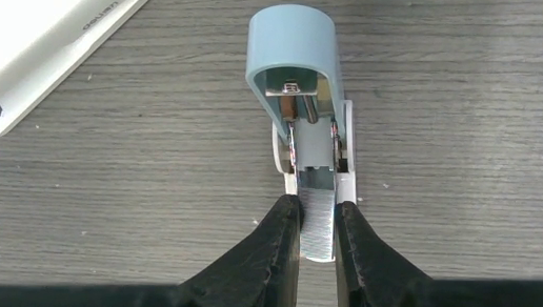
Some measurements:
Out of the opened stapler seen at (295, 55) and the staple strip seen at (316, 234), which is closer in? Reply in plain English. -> Looking at the opened stapler seen at (295, 55) and the staple strip seen at (316, 234), the camera sits closer to the opened stapler.
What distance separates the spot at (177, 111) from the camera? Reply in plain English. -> Relative to the camera, the spot at (177, 111) sits at a depth of 0.19 m.
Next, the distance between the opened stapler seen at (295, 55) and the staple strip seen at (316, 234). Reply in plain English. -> The estimated distance from the staple strip seen at (316, 234) to the opened stapler seen at (295, 55) is 0.08 m.
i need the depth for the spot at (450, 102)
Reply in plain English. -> From where the picture was taken, the spot at (450, 102) is about 0.16 m away.
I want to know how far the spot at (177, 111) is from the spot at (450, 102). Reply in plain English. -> Measured point to point, the spot at (177, 111) and the spot at (450, 102) are 0.11 m apart.
